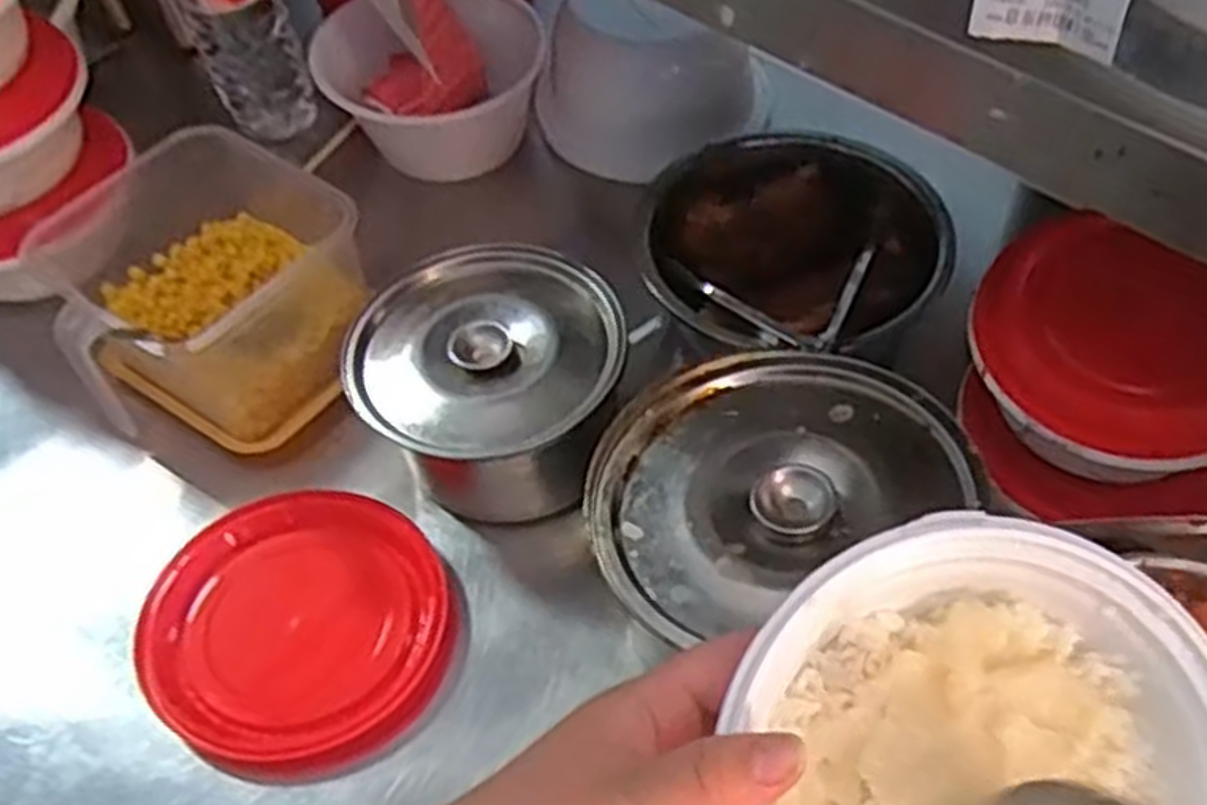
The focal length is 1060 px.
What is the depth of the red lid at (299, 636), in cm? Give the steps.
Endpoints: (133, 636), (467, 636)
Physical size ≈ 18.7 cm
Size in pixels = 467 - 133 = 334 px
Depth = focal length * physical size / size in pixels = 1060 * 18.7 / 334 = 59.3 cm
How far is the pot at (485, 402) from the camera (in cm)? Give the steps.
Endpoints: (341, 373), (624, 373)
Physical size ≈ 16.8 cm
Size in pixels = 624 - 341 = 283 px
Depth = focal length * physical size / size in pixels = 1060 * 16.8 / 283 = 62.9 cm
